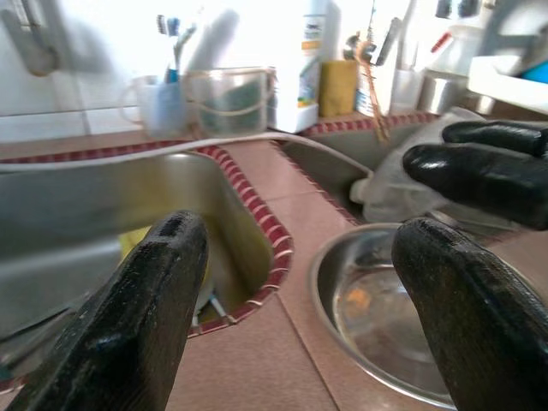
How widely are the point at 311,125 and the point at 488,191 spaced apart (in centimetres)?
43.8

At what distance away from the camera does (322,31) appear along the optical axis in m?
0.502

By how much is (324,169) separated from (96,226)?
1.213ft

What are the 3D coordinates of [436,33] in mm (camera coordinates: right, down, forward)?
(300, -320, 643)

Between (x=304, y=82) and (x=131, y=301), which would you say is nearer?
(x=131, y=301)

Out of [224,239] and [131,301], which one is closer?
[131,301]

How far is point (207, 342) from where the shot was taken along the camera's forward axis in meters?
0.214

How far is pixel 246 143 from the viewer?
503mm

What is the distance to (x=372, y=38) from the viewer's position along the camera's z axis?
0.576m

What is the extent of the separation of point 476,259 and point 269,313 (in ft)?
0.595

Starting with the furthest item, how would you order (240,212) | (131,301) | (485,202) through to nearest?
(240,212), (485,202), (131,301)

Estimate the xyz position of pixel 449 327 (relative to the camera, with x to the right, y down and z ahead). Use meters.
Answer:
(0.038, 0.027, 0.075)

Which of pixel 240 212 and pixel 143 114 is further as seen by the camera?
pixel 143 114

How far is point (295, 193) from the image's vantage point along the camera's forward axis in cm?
38.1

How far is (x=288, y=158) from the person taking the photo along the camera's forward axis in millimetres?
463

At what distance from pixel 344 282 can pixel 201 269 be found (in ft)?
0.591

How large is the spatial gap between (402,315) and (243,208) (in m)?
0.201

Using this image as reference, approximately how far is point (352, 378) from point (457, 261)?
0.494 feet

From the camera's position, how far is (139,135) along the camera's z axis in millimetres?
515

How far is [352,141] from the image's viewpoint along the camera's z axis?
0.606 meters

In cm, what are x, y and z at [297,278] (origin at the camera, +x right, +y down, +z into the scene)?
(1.6, 5.8, 26.5)

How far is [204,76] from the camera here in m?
0.447

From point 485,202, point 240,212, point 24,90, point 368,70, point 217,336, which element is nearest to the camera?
point 485,202
